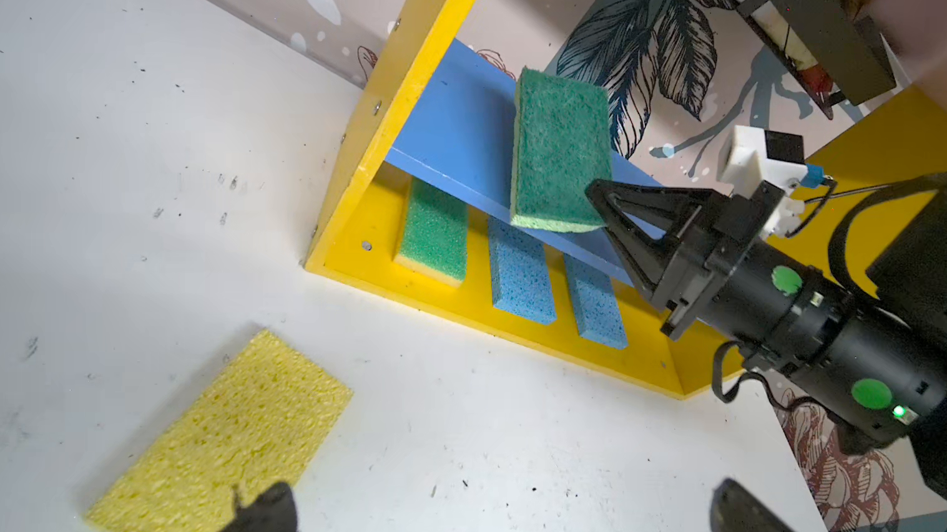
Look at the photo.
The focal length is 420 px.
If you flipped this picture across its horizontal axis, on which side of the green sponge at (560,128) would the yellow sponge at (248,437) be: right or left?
left
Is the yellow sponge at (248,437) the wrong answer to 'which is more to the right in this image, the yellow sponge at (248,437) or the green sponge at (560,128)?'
yes
